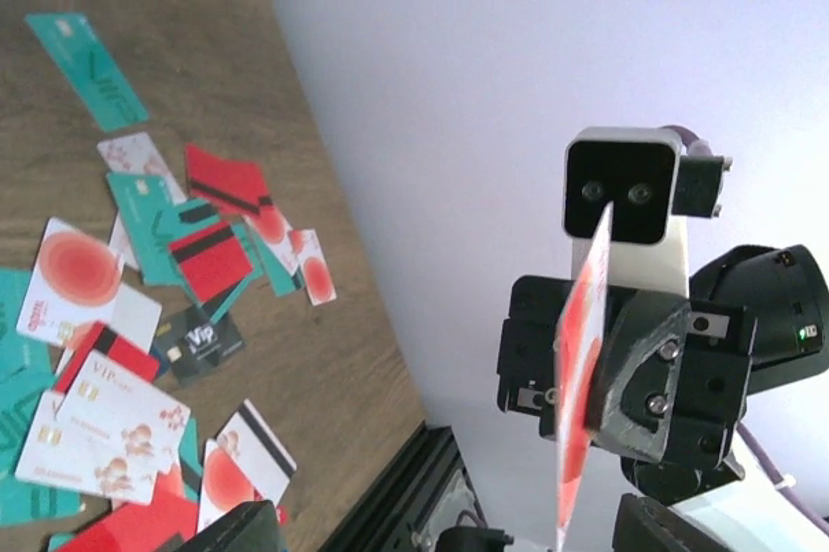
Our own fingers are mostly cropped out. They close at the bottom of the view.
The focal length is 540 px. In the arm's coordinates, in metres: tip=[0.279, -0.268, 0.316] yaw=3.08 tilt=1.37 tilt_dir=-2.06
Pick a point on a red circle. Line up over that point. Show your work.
Red circle: pixel (77, 267)
Going straight down, the gripper lands: left of the picture
Error right in the picture ≈ 0.032 m
Error up in the picture ≈ 0.229 m
Picture right, in the arm's axes = (cos(yaw), sin(yaw)) = (cos(3.08), sin(3.08)) = (-0.998, 0.062)
Picture up, in the arm's axes = (-sin(yaw), cos(yaw)) = (-0.062, -0.998)
Move = error right × picture right + error up × picture up = 0.032 × (-0.998, 0.062) + 0.229 × (-0.062, -0.998) = (-0.046, -0.227) m
Goal = tip + move = (0.279, -0.268) + (-0.046, -0.227) = (0.233, -0.495) m
Distance to move = √((-0.046)² + (-0.227)²) = 0.232 m
Lined up before the move (within 0.02 m)? 0.232 ≥ 0.02, so no
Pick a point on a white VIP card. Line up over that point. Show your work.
White VIP card: pixel (72, 294)
Going straight down, the gripper lands: left of the picture
Error right in the picture ≈ 0.037 m
Error up in the picture ≈ 0.209 m
Picture right, in the arm's axes = (cos(yaw), sin(yaw)) = (cos(3.08), sin(3.08)) = (-0.998, 0.062)
Picture up, in the arm's axes = (-sin(yaw), cos(yaw)) = (-0.062, -0.998)
Move = error right × picture right + error up × picture up = 0.037 × (-0.998, 0.062) + 0.209 × (-0.062, -0.998) = (-0.050, -0.206) m
Goal = tip + move = (0.279, -0.268) + (-0.050, -0.206) = (0.229, -0.474) m
Distance to move = √((-0.050)² + (-0.206)²) = 0.212 m
Lined up before the move (within 0.02 m)? 0.212 ≥ 0.02, so no
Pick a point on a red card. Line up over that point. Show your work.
Red card: pixel (102, 339)
Going straight down, the gripper lands: left of the picture
Error right in the picture ≈ 0.067 m
Error up in the picture ≈ 0.192 m
Picture right, in the arm's axes = (cos(yaw), sin(yaw)) = (cos(3.08), sin(3.08)) = (-0.998, 0.062)
Picture up, in the arm's axes = (-sin(yaw), cos(yaw)) = (-0.062, -0.998)
Move = error right × picture right + error up × picture up = 0.067 × (-0.998, 0.062) + 0.192 × (-0.062, -0.998) = (-0.079, -0.187) m
Goal = tip + move = (0.279, -0.268) + (-0.079, -0.187) = (0.200, -0.455) m
Distance to move = √((-0.079)² + (-0.187)²) = 0.203 m
Lined up before the move (within 0.02 m)? 0.203 ≥ 0.02, so no
